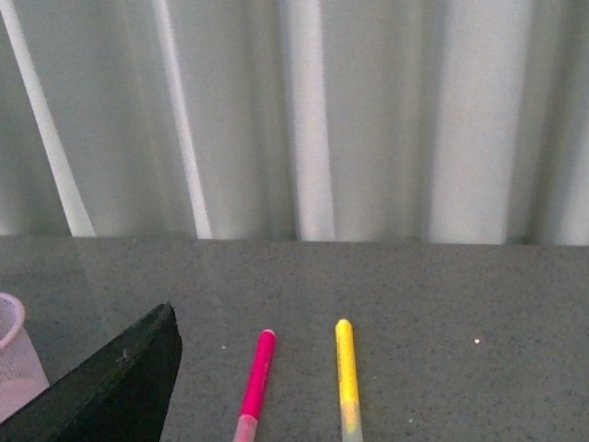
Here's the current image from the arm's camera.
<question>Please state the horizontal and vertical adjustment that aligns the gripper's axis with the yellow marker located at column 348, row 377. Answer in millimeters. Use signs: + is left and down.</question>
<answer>[+6, +283]</answer>
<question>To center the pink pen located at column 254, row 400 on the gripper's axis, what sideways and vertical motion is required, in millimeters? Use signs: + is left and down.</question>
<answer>[+82, +283]</answer>
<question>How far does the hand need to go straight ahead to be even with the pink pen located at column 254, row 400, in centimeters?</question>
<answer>21.5</answer>
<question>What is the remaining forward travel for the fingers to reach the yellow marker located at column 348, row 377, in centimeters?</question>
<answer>23.9</answer>
